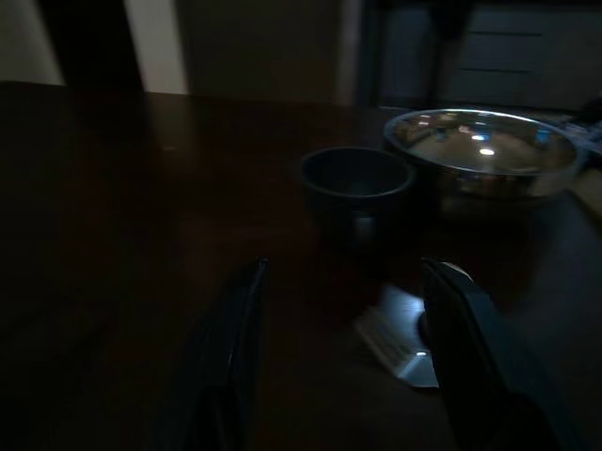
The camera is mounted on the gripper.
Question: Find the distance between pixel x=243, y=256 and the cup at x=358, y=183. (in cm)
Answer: 13.5 centimeters

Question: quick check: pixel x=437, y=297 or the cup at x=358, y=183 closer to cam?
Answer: pixel x=437, y=297

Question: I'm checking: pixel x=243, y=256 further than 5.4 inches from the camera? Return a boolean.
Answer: true

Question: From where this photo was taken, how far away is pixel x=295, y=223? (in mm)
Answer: 383 millimeters

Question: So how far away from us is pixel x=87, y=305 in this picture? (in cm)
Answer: 28.4 centimeters

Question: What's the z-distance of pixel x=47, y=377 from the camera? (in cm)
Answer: 23.4 centimeters

